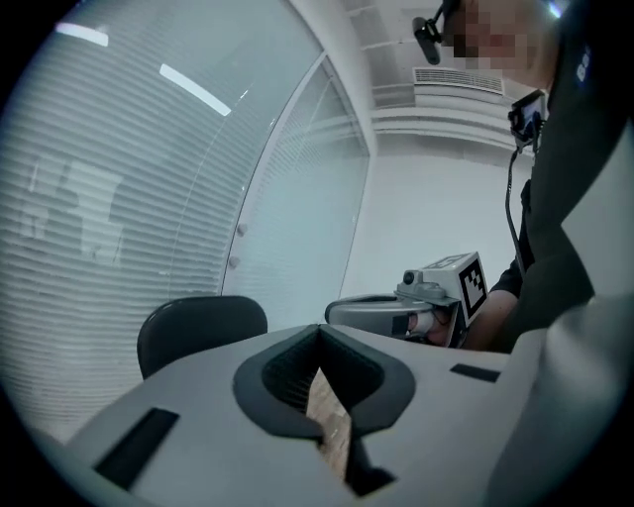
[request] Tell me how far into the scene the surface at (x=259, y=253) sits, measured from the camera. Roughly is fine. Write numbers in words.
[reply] Fifty-four centimetres.
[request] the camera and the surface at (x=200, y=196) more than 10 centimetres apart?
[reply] Yes.
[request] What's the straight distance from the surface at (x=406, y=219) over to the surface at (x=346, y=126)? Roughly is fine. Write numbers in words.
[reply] One hundred seven centimetres.
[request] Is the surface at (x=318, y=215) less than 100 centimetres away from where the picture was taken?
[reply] Yes.
